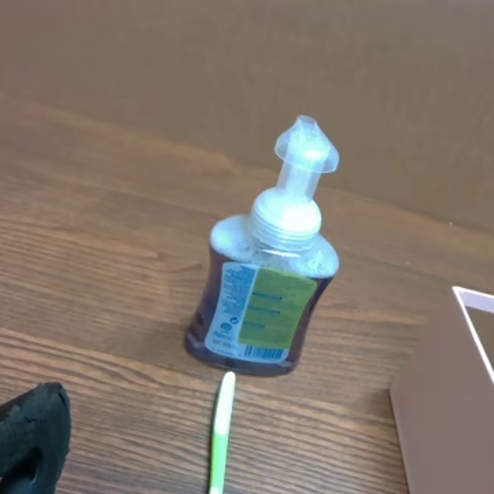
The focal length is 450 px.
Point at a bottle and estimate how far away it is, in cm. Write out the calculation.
Location: (272, 254)
Endpoints: (211, 229), (338, 260)
Span in pixels = sqrt((338 - 211)**2 + (260 - 229)**2) = 131 px
True span ~ 8.0 cm
Distance from the camera = focal length * true span / span in pixels = 450 * 8.0 / 131 = 27.5 cm
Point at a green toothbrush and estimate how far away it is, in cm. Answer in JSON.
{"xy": [227, 390], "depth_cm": 28.3}
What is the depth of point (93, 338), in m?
0.297
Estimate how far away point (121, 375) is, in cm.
28.1
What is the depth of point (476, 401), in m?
0.223
